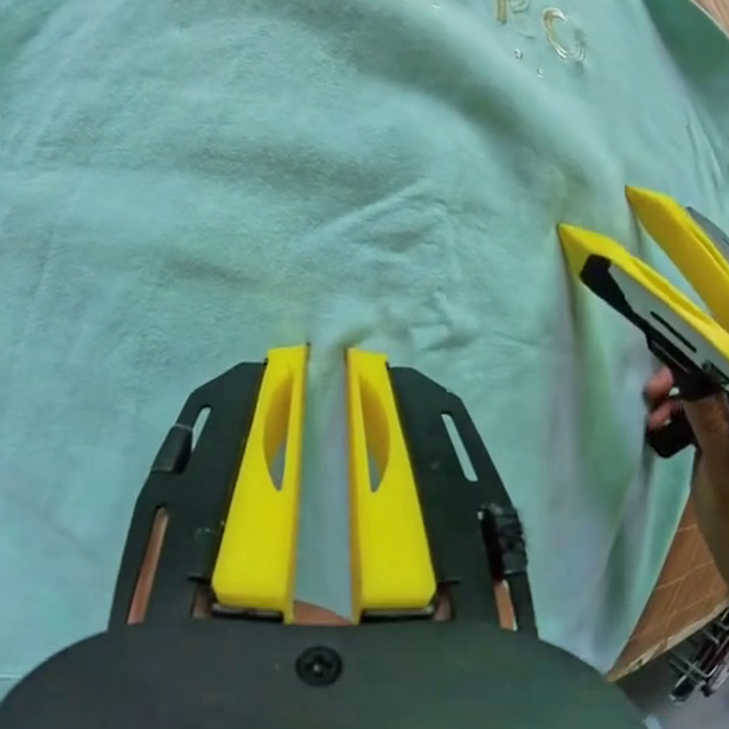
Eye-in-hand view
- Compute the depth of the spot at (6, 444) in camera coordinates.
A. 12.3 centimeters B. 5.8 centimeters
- A.
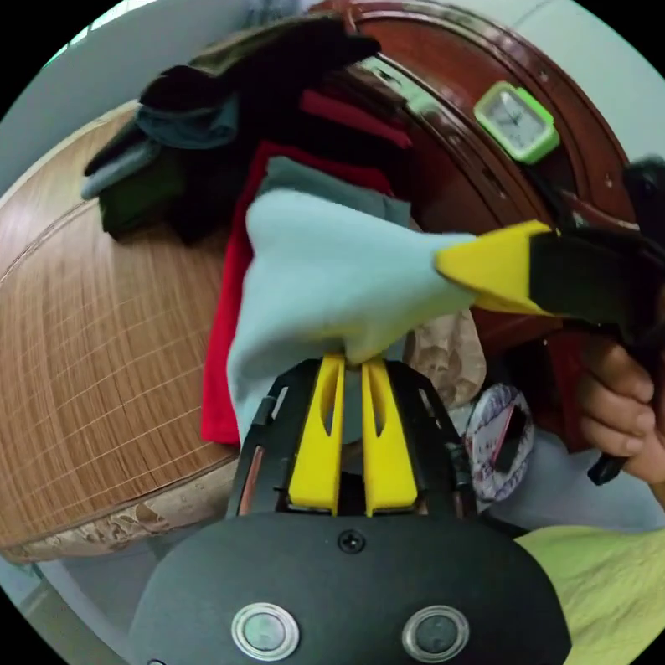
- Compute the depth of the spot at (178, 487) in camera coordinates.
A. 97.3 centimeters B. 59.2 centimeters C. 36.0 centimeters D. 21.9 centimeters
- C.
